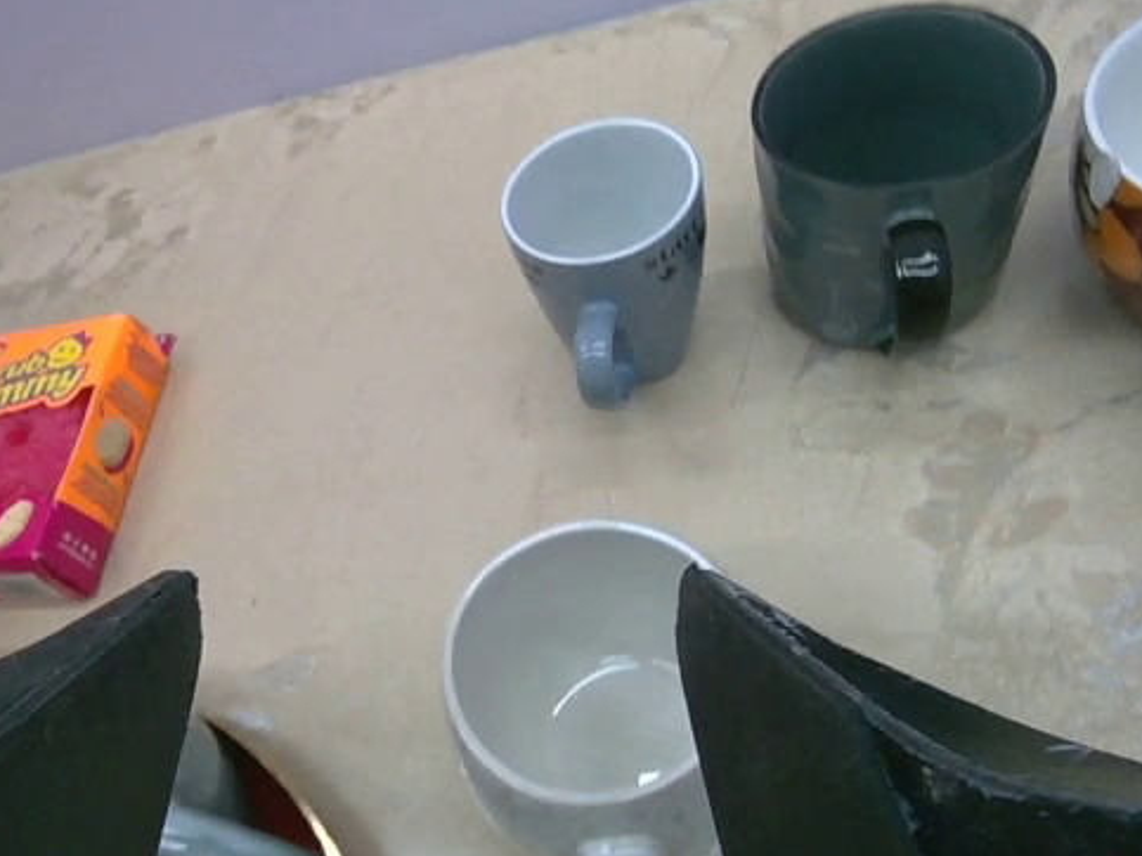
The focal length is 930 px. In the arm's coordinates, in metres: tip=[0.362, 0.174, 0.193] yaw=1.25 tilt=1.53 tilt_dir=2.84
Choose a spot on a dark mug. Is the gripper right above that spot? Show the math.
Dark mug: pixel (902, 121)
Where the gripper would land: (570, 781)
Gap right in the image ≈ 0.138 m
Gap up in the image ≈ 0.234 m
Image right, in the arm's axes = (cos(yaw), sin(yaw)) = (cos(1.25), sin(1.25)) = (0.315, 0.949)
Image up, in the arm's axes = (-sin(yaw), cos(yaw)) = (-0.949, 0.315)
Move = gap right × image right + gap up × image up = 0.138 × (0.315, 0.949) + 0.234 × (-0.949, 0.315) = (-0.179, 0.205) m
Goal = tip + move = (0.362, 0.174) + (-0.179, 0.205) = (0.183, 0.379) m
Length of the move = √((-0.179)² + 0.205²) = 0.272 m
Lined up (within 0.02 m)? 0.272 ≥ 0.02, so no
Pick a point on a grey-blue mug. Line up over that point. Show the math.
Grey-blue mug: pixel (601, 206)
Where the gripper would land: (570, 781)
Gap right in the image ≈ 0.027 m
Gap up in the image ≈ 0.217 m
Image right, in the arm's axes = (cos(yaw), sin(yaw)) = (cos(1.25), sin(1.25)) = (0.315, 0.949)
Image up, in the arm's axes = (-sin(yaw), cos(yaw)) = (-0.949, 0.315)
Move = gap right × image right + gap up × image up = 0.027 × (0.315, 0.949) + 0.217 × (-0.949, 0.315) = (-0.197, 0.094) m
Goal = tip + move = (0.362, 0.174) + (-0.197, 0.094) = (0.165, 0.268) m
Length of the move = √((-0.197)² + 0.094²) = 0.218 m
Lined up before the move (within 0.02 m)? 0.218 ≥ 0.02, so no
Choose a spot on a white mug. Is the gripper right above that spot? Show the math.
White mug: pixel (563, 684)
Where the gripper would land: (570, 781)
Gap right in the image ≈ -0.015 m
Gap up in the image ≈ 0.058 m
Image right, in the arm's axes = (cos(yaw), sin(yaw)) = (cos(1.25), sin(1.25)) = (0.315, 0.949)
Image up, in the arm's axes = (-sin(yaw), cos(yaw)) = (-0.949, 0.315)
Move = gap right × image right + gap up × image up = -0.015 × (0.315, 0.949) + 0.058 × (-0.949, 0.315) = (-0.060, 0.004) m
Goal = tip + move = (0.362, 0.174) + (-0.060, 0.004) = (0.302, 0.178) m
Length of the move = √((-0.060)² + 0.004²) = 0.060 m
Lined up (within 0.02 m)? 0.060 ≥ 0.02, so no
